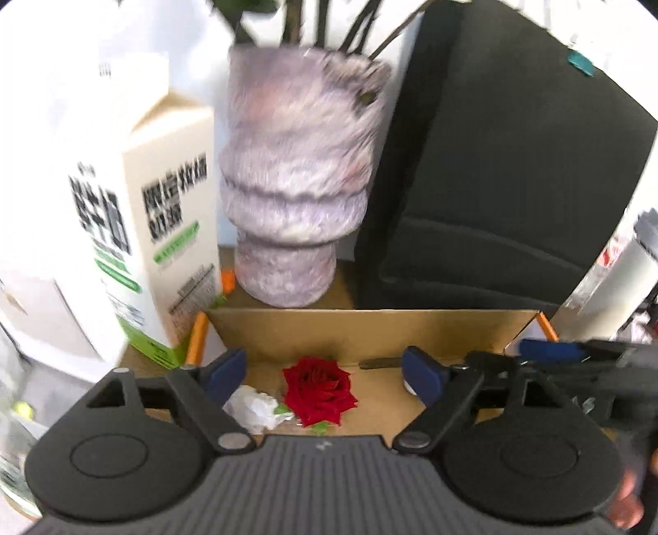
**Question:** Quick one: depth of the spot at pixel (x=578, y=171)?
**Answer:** 194 millimetres

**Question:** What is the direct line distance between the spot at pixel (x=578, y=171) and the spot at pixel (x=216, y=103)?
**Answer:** 355 millimetres

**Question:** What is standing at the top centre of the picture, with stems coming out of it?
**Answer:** A mottled purple-grey vase

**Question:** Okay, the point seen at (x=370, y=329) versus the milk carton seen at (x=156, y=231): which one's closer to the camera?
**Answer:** the milk carton

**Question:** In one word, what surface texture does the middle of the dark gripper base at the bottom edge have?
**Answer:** Ribbed

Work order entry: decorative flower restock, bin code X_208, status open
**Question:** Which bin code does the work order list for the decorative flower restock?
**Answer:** The bin code listed is X_208.

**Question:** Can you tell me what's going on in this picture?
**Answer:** A gripper is positioned at an open cardboard box holding a red rose and a white flower, with a carton, a vase and a large black bag-like object behind it.

